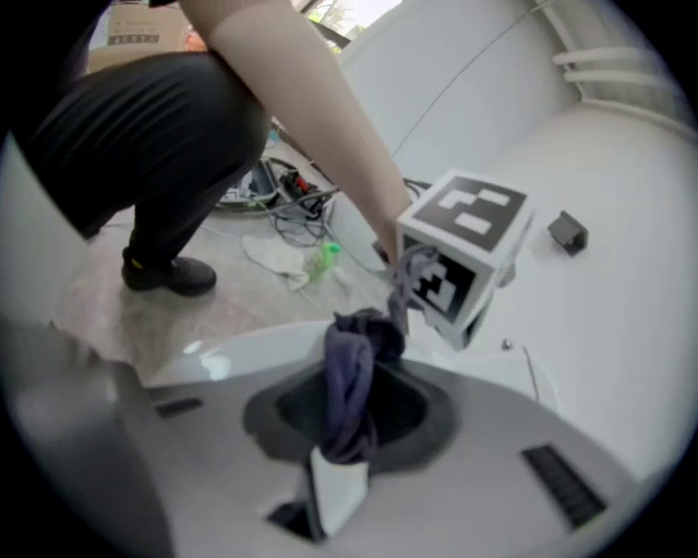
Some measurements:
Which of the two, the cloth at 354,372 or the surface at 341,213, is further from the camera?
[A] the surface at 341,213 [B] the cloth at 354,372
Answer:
A
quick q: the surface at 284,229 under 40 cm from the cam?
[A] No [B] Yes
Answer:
A
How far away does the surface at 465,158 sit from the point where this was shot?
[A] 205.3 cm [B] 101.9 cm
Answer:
B
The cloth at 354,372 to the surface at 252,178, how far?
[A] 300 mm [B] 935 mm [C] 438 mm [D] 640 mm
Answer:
B
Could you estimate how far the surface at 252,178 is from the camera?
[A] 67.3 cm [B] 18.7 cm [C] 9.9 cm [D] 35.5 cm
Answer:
A
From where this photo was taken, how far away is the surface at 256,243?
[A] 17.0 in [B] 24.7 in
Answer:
B
